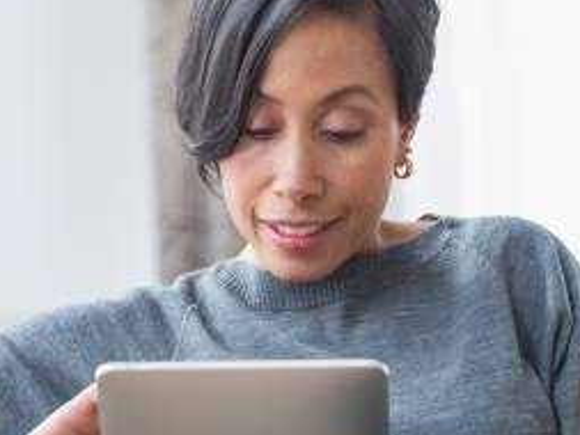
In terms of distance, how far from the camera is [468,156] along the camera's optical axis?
2865 mm

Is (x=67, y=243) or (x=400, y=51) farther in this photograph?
(x=67, y=243)

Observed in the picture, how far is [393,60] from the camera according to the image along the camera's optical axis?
4.42 feet

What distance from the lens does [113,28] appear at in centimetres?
285

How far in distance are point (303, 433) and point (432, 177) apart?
1.81 meters

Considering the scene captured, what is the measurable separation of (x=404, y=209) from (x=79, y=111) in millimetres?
641

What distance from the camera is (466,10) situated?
2.86 meters

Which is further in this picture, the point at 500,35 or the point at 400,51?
the point at 500,35

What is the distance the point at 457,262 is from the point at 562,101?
1.56m

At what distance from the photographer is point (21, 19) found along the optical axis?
2.82 meters

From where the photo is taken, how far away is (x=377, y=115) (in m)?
1.33

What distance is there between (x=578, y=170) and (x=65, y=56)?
3.30 feet

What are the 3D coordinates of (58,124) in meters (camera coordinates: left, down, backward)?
(0.43, -0.17, -2.83)

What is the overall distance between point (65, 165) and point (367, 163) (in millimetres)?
1584

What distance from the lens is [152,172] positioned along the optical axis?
2.79 m

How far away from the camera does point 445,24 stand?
2864 millimetres

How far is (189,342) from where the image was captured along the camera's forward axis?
1.39 metres

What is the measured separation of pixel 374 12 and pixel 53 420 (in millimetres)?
460

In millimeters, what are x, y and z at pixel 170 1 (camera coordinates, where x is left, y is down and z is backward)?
(216, -396, -2766)

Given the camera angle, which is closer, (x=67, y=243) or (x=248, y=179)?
(x=248, y=179)

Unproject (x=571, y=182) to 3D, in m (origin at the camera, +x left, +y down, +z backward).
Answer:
(-0.55, -0.07, -2.86)
